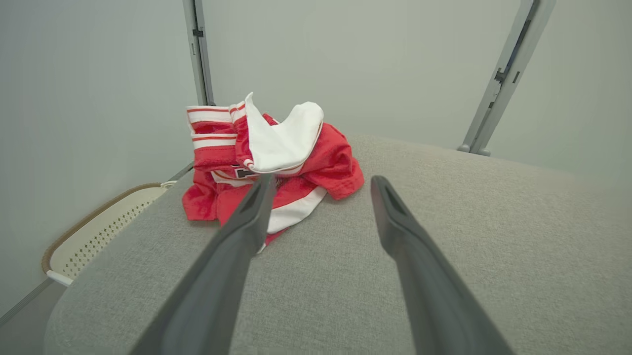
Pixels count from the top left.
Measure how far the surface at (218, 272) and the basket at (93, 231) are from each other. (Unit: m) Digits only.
0.674
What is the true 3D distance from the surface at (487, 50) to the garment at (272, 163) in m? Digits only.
0.783
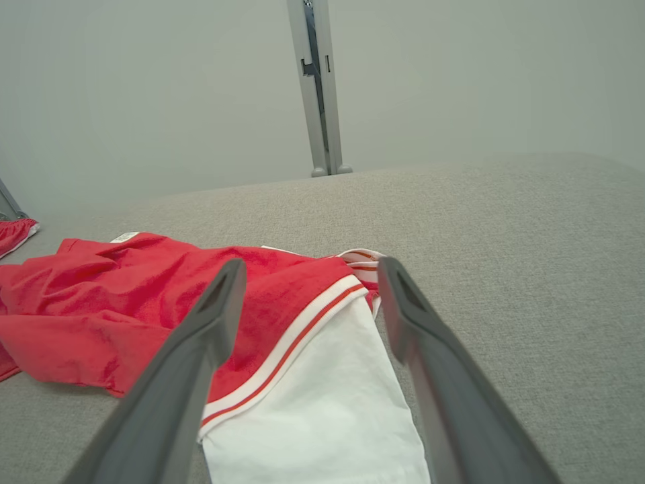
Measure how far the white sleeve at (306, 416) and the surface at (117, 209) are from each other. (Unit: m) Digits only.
0.486
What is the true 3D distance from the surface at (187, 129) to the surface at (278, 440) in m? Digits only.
0.838
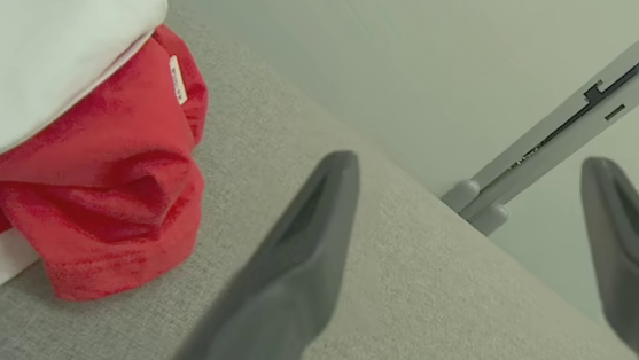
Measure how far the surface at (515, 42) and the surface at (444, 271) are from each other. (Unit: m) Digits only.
0.455
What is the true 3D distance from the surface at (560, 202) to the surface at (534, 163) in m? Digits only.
0.091
